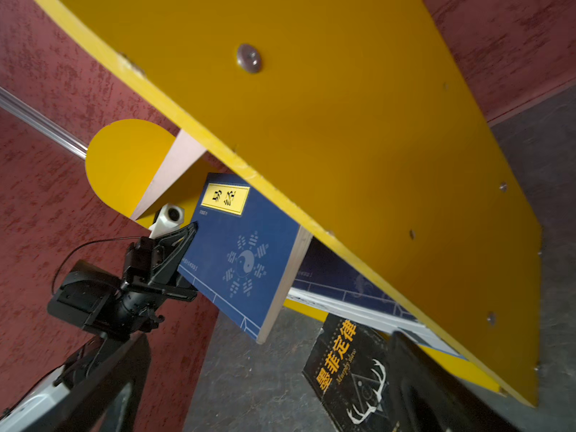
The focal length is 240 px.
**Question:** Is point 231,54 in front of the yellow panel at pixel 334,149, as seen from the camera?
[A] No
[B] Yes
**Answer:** B

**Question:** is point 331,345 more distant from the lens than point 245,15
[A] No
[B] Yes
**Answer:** B

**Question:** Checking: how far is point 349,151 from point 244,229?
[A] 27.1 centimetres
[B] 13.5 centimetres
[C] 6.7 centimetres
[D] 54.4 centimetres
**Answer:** B

